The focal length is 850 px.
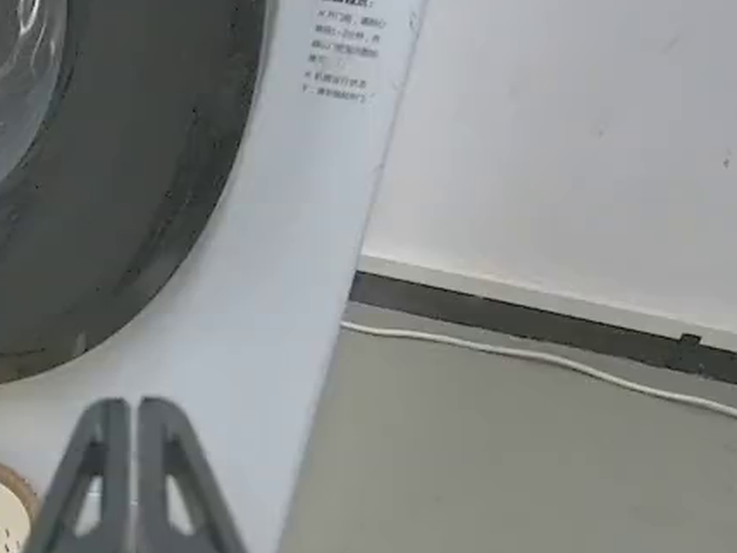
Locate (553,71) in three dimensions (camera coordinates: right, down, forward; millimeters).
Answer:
(172, -200, 955)

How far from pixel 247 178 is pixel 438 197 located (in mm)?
614

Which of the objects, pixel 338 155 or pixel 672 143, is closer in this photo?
pixel 338 155

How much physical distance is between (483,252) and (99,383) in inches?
24.81

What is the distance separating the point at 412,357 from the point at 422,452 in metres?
0.159

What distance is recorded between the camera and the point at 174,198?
0.392 meters

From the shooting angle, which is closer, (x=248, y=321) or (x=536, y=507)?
(x=248, y=321)

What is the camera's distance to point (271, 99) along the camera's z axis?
0.413 m

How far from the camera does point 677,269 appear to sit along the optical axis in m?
1.052

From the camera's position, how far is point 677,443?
39.62 inches

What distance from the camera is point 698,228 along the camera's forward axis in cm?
102.6

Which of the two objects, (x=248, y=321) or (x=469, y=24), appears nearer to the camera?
(x=248, y=321)

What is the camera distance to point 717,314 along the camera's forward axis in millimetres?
1074

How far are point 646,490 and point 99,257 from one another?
0.691 meters

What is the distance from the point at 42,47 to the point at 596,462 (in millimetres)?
719

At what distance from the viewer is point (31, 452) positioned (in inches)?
21.57

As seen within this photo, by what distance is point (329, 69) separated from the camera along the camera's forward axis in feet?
1.322

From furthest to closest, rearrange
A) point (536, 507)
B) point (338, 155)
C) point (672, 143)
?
point (672, 143), point (536, 507), point (338, 155)

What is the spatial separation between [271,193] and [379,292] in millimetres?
665

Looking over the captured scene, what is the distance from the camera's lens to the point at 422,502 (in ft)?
2.769

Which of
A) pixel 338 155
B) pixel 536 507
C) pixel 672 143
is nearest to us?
pixel 338 155

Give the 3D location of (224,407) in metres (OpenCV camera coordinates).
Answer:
(-0.084, 0.078, 0.509)

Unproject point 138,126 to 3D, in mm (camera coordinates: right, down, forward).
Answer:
(-103, -70, 385)
